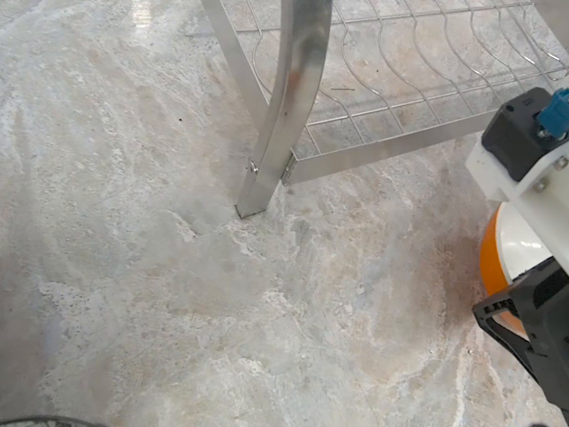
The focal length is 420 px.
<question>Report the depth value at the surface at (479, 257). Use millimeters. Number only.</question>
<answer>333</answer>
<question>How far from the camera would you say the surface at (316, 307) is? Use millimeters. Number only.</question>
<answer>286</answer>
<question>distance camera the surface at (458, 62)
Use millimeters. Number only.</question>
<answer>426</answer>
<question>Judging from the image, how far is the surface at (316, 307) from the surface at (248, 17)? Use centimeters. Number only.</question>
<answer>24.1</answer>
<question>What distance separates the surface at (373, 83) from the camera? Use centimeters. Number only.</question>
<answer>38.2</answer>
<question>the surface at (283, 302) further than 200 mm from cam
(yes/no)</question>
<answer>yes</answer>
